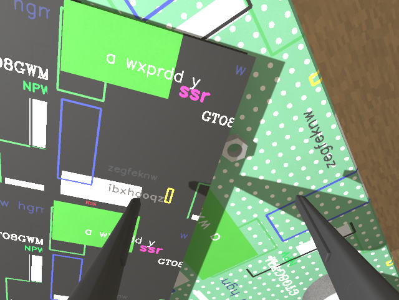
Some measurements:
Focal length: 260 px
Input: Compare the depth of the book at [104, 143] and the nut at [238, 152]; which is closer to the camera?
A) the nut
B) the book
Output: B) the book
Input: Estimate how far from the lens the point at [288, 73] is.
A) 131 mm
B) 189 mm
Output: A) 131 mm
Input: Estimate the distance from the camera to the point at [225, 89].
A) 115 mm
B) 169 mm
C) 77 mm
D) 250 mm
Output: A) 115 mm
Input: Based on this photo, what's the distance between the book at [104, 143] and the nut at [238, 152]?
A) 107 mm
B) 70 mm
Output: B) 70 mm
